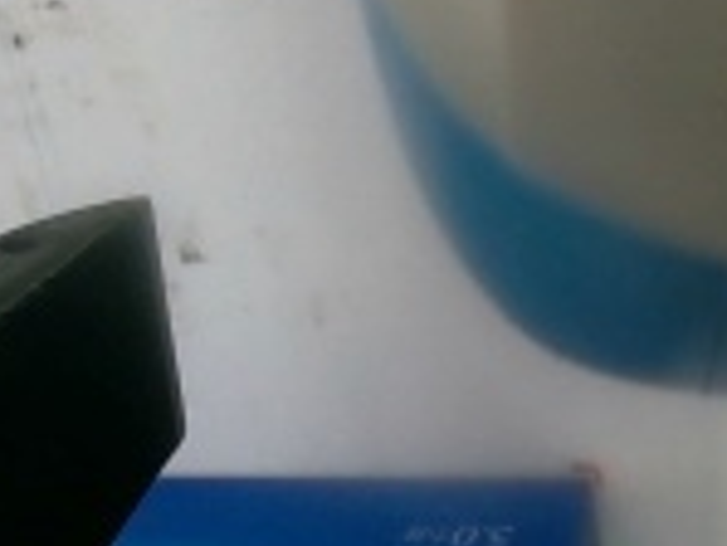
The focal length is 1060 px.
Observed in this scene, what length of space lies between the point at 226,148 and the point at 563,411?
0.402ft

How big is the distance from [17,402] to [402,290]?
230 millimetres

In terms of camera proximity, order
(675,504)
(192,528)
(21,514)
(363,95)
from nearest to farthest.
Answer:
(21,514)
(363,95)
(675,504)
(192,528)

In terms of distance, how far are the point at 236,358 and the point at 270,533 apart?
5.3 cm

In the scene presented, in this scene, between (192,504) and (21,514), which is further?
(192,504)

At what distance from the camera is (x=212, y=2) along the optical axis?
291 mm

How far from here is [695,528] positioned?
0.312 meters

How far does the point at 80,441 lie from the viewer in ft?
0.292

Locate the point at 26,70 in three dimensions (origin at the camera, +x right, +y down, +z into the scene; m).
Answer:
(-0.092, -0.058, 0.317)

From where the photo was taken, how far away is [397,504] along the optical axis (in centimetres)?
32.3

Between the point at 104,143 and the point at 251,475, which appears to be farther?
the point at 251,475

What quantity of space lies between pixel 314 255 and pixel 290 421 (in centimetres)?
5.8

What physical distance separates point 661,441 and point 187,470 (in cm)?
15.3

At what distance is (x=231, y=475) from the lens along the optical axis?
35.7cm

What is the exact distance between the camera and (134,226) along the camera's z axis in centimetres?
9.6

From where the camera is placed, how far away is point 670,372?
11.28 inches

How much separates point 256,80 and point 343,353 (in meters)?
0.085

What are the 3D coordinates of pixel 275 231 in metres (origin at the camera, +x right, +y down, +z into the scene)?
(-0.024, -0.012, 0.314)

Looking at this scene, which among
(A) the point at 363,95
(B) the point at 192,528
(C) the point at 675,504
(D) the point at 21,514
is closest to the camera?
(D) the point at 21,514

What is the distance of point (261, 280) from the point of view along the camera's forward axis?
0.323 meters

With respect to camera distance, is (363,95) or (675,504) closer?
(363,95)

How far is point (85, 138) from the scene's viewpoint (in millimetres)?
321

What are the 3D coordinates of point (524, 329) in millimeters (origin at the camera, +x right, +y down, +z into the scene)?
(46, 16, 298)
